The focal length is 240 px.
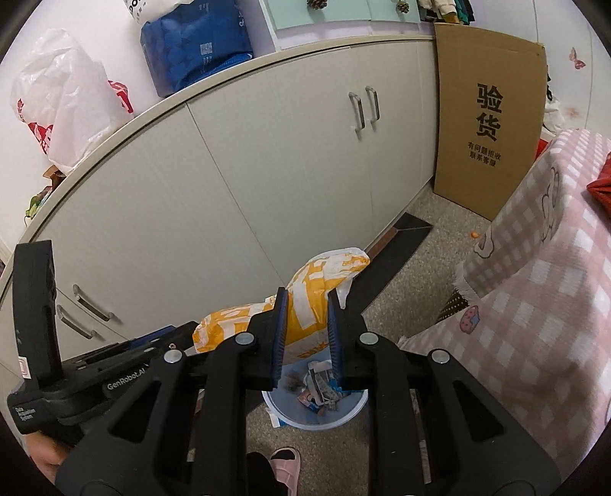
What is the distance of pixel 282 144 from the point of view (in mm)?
430

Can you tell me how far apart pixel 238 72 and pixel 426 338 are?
0.44 metres

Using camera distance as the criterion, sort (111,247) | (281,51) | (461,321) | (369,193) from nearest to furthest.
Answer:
(461,321)
(111,247)
(281,51)
(369,193)

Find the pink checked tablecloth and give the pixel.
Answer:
[545, 267]

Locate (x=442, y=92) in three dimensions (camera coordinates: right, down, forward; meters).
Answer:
(0.534, -0.567, 0.689)

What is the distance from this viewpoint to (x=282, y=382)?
21.18 inches

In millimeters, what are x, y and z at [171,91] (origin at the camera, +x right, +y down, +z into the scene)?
(-310, -331, 399)

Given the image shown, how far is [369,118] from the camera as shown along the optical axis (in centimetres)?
55.2

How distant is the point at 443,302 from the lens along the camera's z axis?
27.57 inches

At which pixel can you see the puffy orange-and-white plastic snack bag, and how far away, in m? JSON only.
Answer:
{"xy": [305, 301], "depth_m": 0.116}

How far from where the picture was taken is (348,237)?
0.75 meters

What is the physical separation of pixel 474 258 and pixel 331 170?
382 millimetres

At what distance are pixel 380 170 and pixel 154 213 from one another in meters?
0.63

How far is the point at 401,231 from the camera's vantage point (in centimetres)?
95.8

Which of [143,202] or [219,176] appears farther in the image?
[219,176]

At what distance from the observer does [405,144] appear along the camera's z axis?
73.1cm

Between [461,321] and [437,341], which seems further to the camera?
[437,341]

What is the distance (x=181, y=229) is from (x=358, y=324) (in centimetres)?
37.2

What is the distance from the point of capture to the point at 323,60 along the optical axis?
15.15 inches
